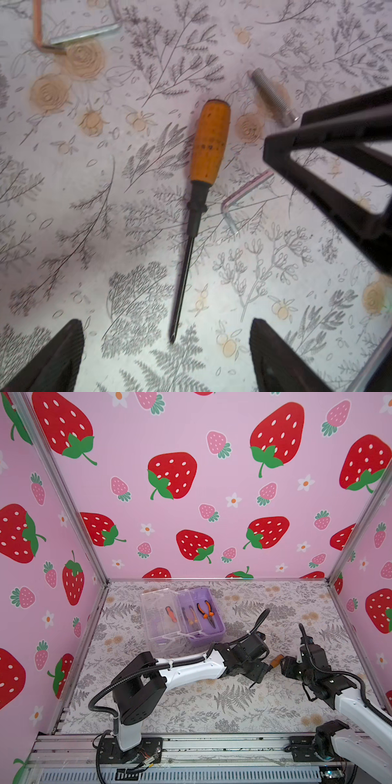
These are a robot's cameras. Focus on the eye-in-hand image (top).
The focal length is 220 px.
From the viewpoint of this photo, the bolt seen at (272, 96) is 22.7cm away.
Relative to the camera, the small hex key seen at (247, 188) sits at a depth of 20.7cm.
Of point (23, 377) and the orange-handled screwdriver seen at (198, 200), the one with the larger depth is the orange-handled screwdriver seen at (198, 200).
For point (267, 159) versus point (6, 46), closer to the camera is point (267, 159).
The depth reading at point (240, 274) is 19.9cm.
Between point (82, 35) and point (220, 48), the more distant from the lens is point (220, 48).
